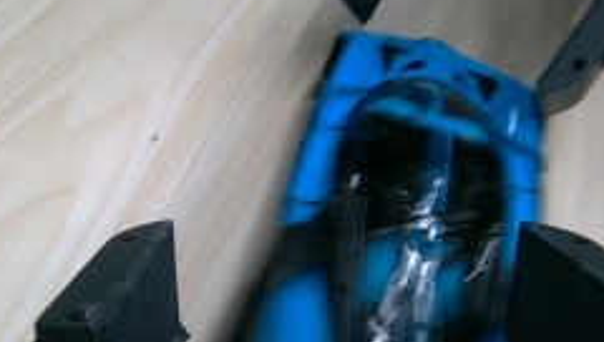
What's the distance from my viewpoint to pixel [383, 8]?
22.5 centimetres

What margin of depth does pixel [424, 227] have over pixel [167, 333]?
3.5 centimetres

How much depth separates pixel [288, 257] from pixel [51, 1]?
8.5 centimetres

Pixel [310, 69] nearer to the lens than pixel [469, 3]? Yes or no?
yes

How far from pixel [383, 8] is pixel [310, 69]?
4.9 centimetres

